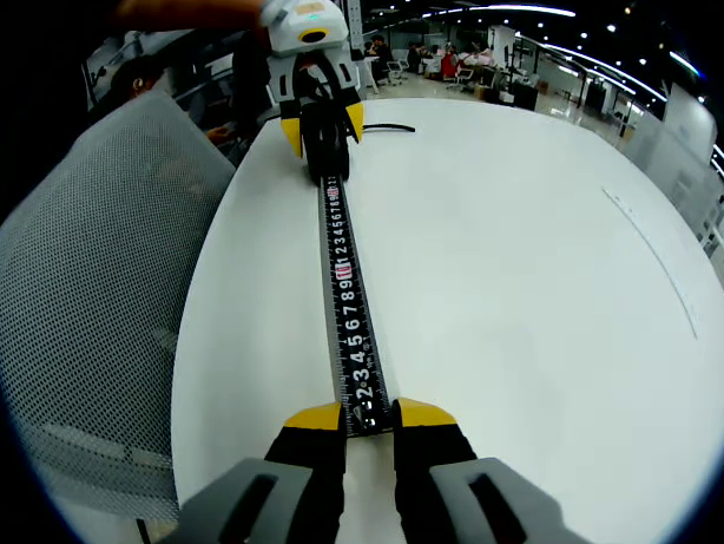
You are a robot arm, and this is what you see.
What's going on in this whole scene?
Two grippers with yellow-tipped fingers are at either end of a black measuring tape laid out over a white tabletop. A grey mesh chair back is on the left, and a person is partly visible behind it. In the background is a large office-like room with people, chairs and bright strip lights on a dark ceiling.
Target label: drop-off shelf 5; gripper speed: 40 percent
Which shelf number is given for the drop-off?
The drop-off is shelf 5.
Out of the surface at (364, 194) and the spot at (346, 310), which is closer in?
the spot at (346, 310)
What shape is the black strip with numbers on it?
It is a long, narrow, straight strip.
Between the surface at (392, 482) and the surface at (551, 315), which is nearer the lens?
the surface at (392, 482)
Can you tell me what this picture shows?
A gripper with yellow-tipped fingers holds the end of a black measuring tape stretched across a white table, with another similar gripper at the far end.
